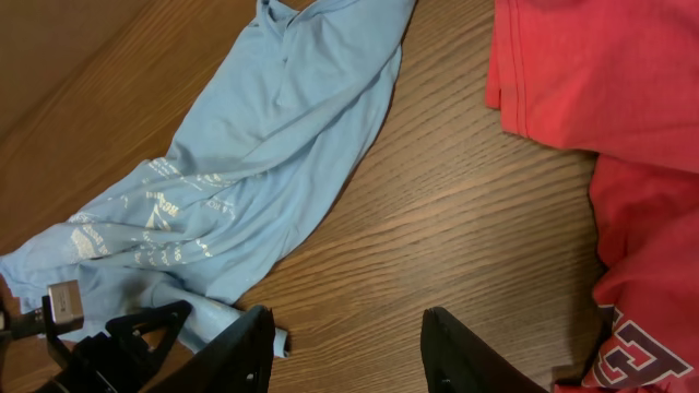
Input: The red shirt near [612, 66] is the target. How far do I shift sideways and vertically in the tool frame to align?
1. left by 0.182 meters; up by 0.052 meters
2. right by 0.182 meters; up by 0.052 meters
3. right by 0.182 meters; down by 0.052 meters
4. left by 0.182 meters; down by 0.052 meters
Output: 2
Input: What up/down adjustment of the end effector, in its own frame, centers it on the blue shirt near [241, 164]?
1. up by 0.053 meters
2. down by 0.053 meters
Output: 2
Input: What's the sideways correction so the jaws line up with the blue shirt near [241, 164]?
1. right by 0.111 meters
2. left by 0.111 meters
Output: 2
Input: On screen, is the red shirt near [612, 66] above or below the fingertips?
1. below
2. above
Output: 2
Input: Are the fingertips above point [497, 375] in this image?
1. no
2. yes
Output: 2
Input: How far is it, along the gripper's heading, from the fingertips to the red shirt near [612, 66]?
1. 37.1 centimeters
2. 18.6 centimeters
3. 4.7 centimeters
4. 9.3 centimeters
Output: 2
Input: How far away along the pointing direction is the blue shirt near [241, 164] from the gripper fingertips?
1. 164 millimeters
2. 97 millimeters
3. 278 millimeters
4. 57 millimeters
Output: 3
